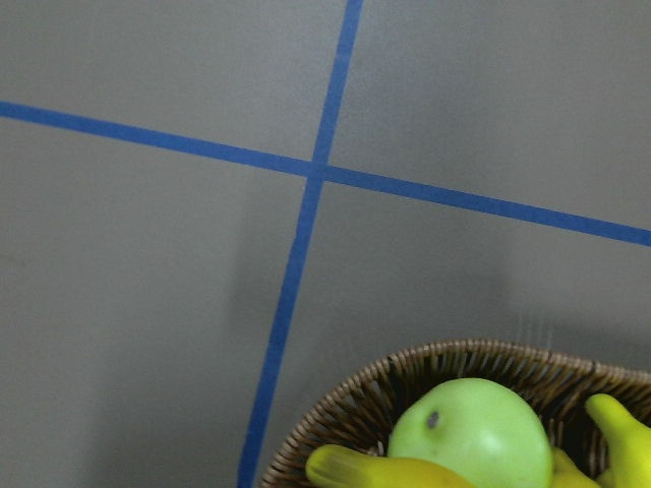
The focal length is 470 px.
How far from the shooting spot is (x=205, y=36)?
0.303m

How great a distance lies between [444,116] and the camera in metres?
0.302

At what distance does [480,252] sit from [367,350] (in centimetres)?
9.2

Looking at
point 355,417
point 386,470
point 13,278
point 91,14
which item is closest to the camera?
point 386,470

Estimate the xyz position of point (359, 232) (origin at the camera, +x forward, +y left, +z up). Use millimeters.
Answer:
(288, -21, 6)

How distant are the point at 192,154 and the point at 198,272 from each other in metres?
0.074

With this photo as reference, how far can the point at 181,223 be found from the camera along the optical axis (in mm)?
284

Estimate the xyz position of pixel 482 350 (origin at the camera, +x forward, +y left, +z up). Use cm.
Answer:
(24.0, -8.0, -5.5)

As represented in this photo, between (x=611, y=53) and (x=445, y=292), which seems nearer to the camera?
(x=445, y=292)

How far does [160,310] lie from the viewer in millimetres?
276

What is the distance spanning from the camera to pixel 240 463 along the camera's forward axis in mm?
265

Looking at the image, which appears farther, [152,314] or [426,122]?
[426,122]

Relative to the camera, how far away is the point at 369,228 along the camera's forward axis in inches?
11.37

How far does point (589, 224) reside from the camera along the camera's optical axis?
0.969 feet

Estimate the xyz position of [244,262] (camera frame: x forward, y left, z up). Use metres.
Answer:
(0.282, 0.049, -0.012)

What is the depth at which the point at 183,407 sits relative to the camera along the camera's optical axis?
0.269 metres

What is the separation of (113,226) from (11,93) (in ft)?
0.356

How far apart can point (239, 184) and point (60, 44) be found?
0.148m

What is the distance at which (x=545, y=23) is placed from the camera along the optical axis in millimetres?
315

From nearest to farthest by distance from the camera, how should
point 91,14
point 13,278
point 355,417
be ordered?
point 355,417, point 13,278, point 91,14

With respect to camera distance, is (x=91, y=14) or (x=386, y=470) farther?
(x=91, y=14)

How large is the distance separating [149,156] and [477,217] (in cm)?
20.7

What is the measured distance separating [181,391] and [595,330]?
250 millimetres
